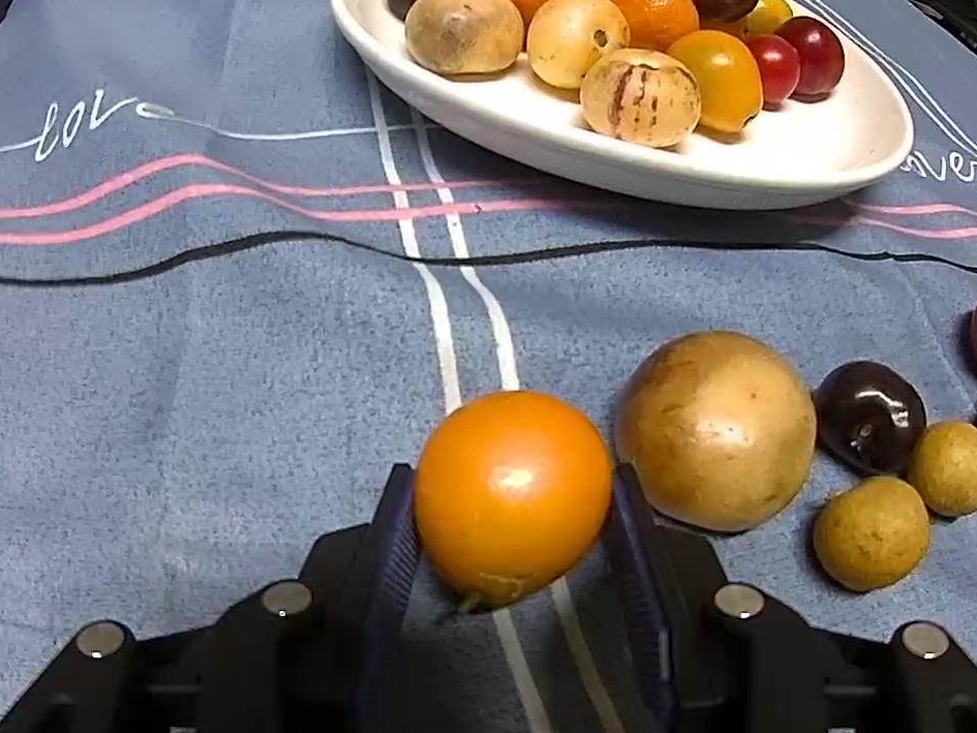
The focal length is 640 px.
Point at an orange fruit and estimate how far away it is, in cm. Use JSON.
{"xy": [512, 490], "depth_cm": 9.9}
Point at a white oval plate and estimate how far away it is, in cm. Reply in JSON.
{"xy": [799, 154], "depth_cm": 23.5}
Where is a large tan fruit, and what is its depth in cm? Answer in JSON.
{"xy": [713, 425], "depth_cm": 11.9}
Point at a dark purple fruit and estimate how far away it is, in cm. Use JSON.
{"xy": [868, 405], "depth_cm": 13.8}
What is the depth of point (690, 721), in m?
0.06
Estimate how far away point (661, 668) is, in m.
0.07
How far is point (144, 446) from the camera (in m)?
0.12
